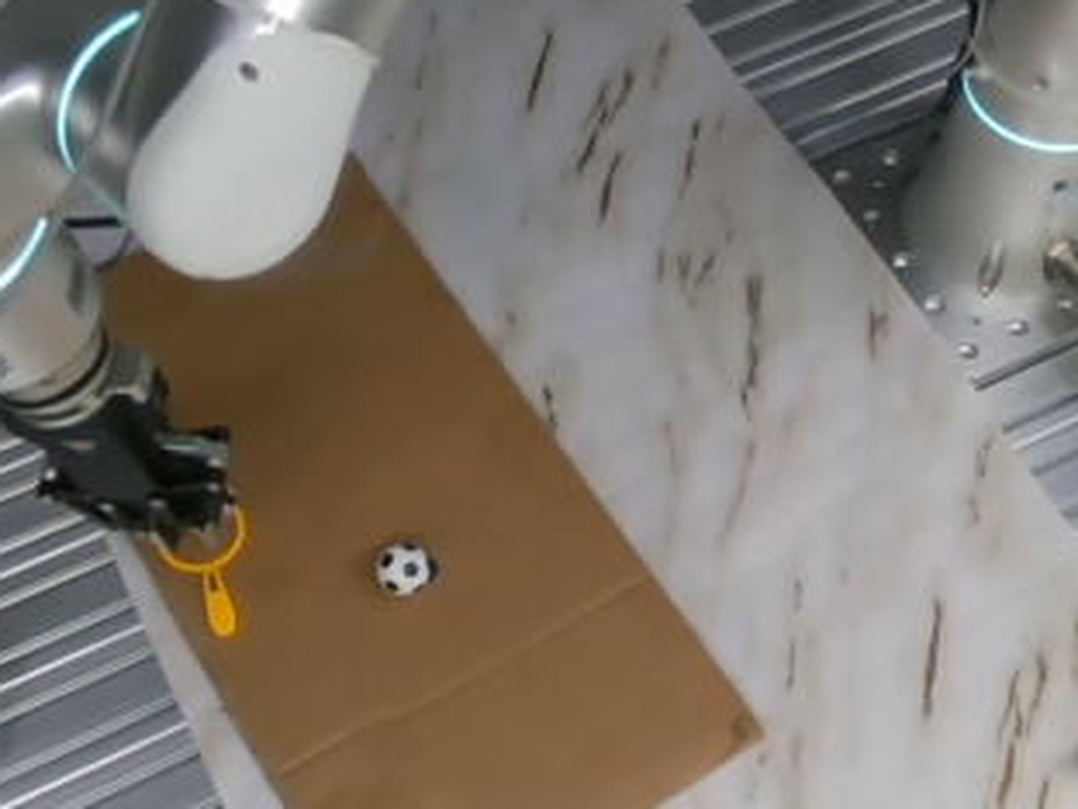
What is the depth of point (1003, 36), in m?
1.028
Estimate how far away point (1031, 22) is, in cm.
100.1
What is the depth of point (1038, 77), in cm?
102.9
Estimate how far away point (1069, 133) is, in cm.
106.3
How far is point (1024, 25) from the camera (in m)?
1.007
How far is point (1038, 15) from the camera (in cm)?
99.3
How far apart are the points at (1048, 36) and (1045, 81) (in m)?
0.036
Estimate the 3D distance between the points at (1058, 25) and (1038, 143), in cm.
10.2
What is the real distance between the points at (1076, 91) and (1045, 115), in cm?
2.9
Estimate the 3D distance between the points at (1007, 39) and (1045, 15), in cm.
4.1
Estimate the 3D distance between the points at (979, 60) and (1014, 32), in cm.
5.1
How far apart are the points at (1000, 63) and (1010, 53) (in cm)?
1.5
